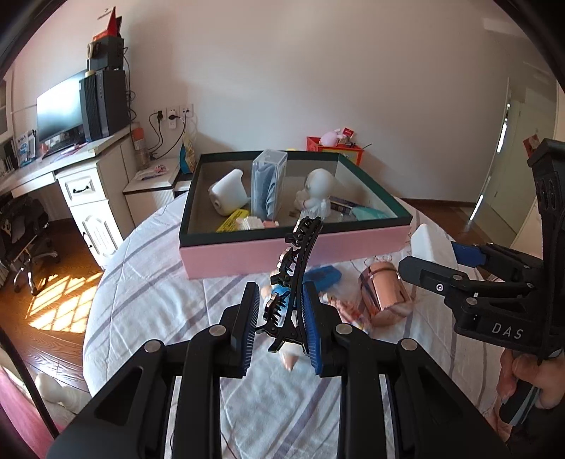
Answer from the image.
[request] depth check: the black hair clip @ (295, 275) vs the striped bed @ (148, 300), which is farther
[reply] The striped bed.
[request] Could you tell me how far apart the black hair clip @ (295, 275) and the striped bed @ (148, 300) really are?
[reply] 16.1 cm.
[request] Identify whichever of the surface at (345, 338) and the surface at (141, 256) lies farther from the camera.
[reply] The surface at (141, 256).
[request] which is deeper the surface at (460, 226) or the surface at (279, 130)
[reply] The surface at (460, 226).
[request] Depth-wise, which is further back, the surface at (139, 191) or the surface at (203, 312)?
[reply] The surface at (139, 191).
